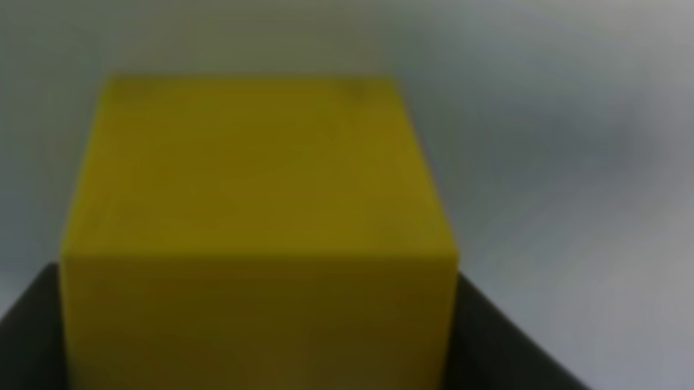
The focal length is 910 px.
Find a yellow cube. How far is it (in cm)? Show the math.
Pixel: (256, 222)
Edges: (62, 254), (455, 254)
Size in pixels = 455 - 62 = 393 px
True size ~ 4.1 cm
Distance from the camera = focal length * true size / size in pixels = 910 * 4.1 / 393 = 9.5 cm
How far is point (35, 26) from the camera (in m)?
0.123
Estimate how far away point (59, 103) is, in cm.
12.8
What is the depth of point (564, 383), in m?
0.091
